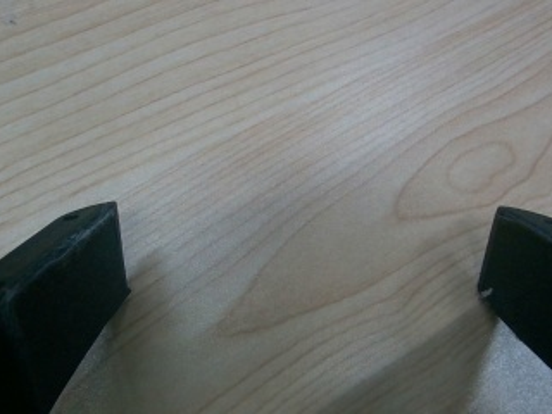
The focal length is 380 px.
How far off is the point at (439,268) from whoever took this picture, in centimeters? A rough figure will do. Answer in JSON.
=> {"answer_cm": 10}
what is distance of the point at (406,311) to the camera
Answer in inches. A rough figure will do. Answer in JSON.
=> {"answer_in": 4}
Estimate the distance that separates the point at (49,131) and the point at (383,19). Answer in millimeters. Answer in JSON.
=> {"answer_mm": 124}
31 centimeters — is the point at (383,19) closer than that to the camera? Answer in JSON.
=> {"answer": true}
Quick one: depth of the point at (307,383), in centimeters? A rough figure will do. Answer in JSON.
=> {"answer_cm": 9}
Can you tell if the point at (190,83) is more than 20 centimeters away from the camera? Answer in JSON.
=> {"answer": false}
